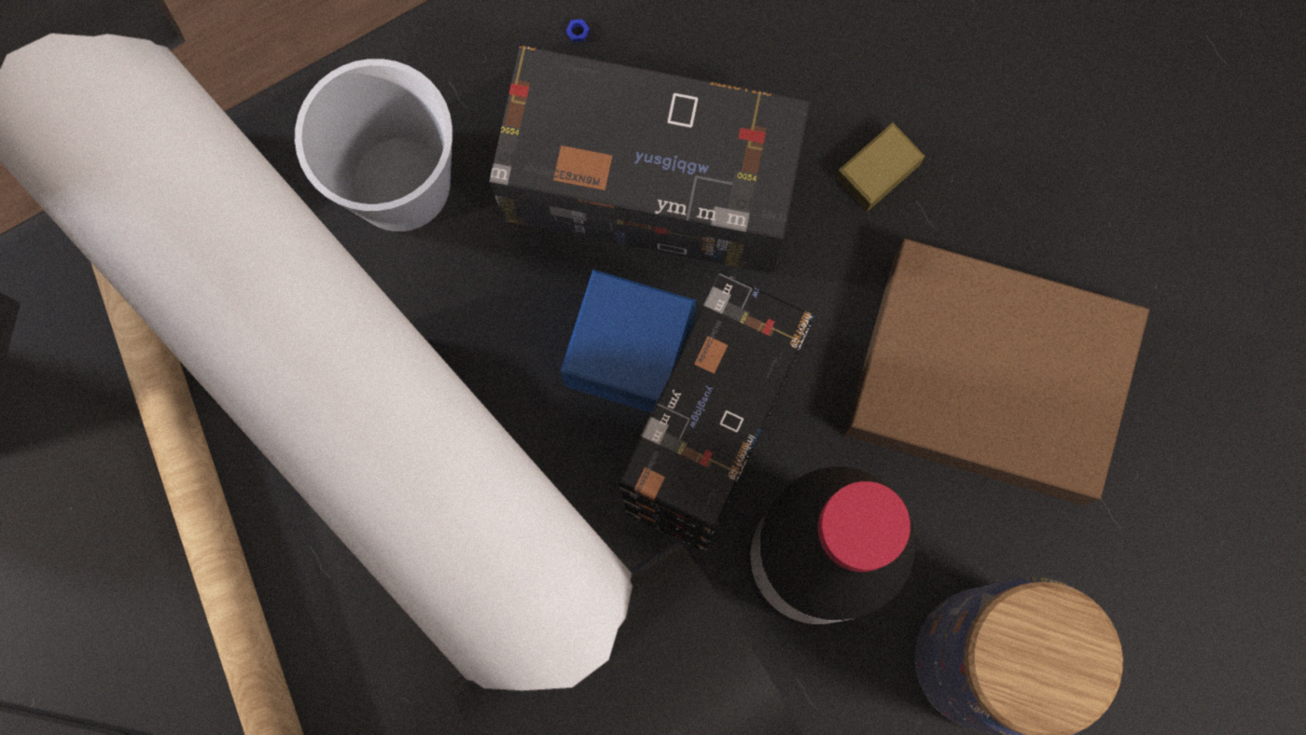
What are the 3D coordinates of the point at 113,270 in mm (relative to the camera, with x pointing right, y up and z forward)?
(-127, 23, 420)

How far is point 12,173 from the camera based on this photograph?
0.427 metres

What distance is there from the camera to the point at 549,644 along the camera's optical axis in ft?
1.386

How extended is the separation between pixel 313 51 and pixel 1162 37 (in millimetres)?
987

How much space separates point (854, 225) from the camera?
86.2cm

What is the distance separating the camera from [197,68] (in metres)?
1.670

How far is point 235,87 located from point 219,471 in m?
0.899

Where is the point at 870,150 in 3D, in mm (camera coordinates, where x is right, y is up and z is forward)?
(104, 103, 849)

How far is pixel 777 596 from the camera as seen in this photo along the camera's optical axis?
28.73 inches

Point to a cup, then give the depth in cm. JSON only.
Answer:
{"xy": [378, 143], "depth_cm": 86.5}

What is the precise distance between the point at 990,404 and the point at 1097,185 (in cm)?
13.3

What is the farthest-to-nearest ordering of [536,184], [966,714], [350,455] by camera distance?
[536,184] → [966,714] → [350,455]

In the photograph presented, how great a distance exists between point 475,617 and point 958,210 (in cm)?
49.8

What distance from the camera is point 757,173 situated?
0.790 metres

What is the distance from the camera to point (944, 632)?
0.749 meters

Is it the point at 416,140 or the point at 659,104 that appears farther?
the point at 416,140

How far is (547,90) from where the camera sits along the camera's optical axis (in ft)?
2.614

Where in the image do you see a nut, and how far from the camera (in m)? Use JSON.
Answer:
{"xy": [576, 24], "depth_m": 0.876}

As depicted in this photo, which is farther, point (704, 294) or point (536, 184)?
point (704, 294)
